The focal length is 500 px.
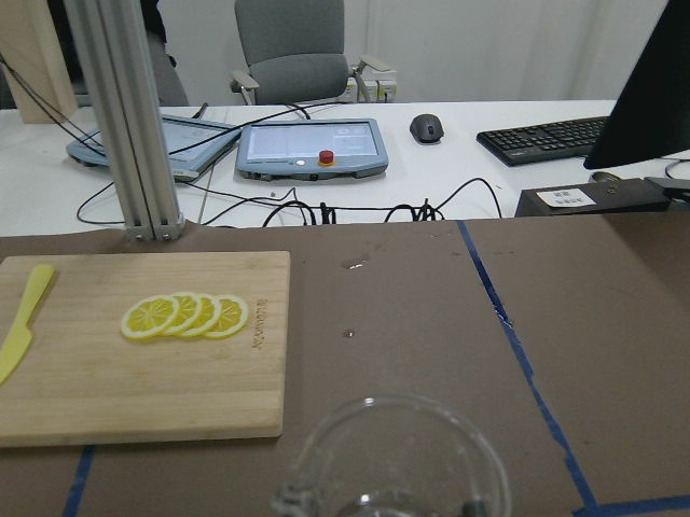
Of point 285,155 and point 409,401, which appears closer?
point 409,401

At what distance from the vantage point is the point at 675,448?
0.423 meters

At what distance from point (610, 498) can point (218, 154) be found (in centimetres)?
87.0

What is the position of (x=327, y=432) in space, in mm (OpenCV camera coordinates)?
(-16, 150, 424)

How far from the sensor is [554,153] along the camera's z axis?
3.454 feet

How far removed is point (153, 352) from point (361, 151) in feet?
2.145

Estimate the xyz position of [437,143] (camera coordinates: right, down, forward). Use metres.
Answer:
(0.202, -0.252, 1.110)

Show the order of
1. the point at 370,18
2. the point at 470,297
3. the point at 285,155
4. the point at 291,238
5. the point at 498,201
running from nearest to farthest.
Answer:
the point at 470,297, the point at 291,238, the point at 498,201, the point at 285,155, the point at 370,18

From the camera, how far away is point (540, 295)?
1.876 ft

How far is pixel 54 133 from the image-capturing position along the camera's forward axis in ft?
3.679

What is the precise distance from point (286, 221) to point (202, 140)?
32.6 centimetres

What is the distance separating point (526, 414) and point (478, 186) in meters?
0.594

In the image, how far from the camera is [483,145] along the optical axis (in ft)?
3.624

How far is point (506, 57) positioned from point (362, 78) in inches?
34.51

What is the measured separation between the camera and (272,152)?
99.9 cm

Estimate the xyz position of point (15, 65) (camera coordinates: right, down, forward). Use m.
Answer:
(-0.714, -0.415, 1.071)

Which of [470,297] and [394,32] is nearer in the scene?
[470,297]

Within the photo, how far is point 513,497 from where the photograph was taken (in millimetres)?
388

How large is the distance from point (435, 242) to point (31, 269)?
479mm

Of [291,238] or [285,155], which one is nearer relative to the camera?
[291,238]

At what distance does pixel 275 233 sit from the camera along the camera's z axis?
654 millimetres

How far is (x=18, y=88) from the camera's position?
1100 millimetres

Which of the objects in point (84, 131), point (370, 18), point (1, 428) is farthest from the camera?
point (370, 18)
